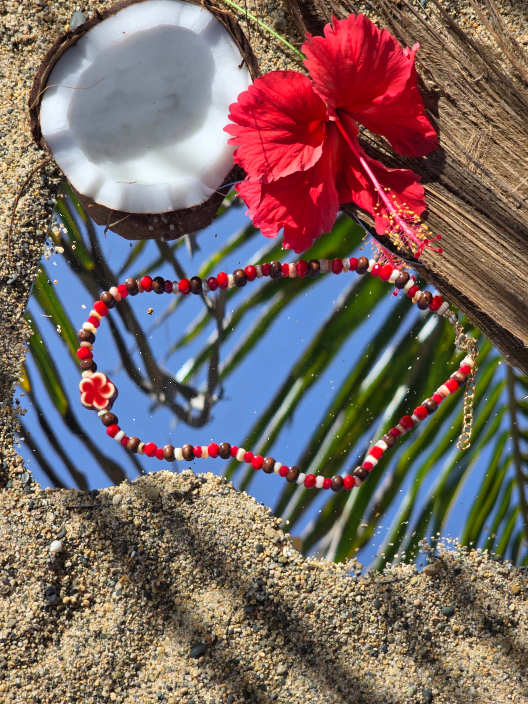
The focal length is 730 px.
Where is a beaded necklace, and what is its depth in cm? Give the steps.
Position in the image: (401, 279)
Edge pixels: (82, 366), (477, 366)
Size in pixels = 477 - 82 = 395 px
Real size ≈ 19.3 cm
Distance = focal length × real size / size in pixels = 730 × 19.3 / 395 = 35.7 cm
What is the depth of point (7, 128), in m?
0.357
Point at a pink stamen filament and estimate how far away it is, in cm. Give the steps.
Position in the image: (380, 189)
Edge pixels: (335, 118), (420, 250)
Size in pixels = √((420 - 335)² + (250 - 118)²) = 157 px
Real size ≈ 6.5 cm
Distance = focal length × real size / size in pixels = 730 × 6.5 / 157 = 30.2 cm
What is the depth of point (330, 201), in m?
0.312
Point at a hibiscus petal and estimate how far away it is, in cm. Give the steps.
Position in the image: (372, 82)
Edge pixels: (325, 27), (432, 150)
Size in pixels = √((432 - 325)² + (150 - 27)²) = 163 px
Real size ≈ 6.6 cm
Distance = focal length × real size / size in pixels = 730 × 6.6 / 163 = 29.6 cm
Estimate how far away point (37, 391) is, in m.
0.365
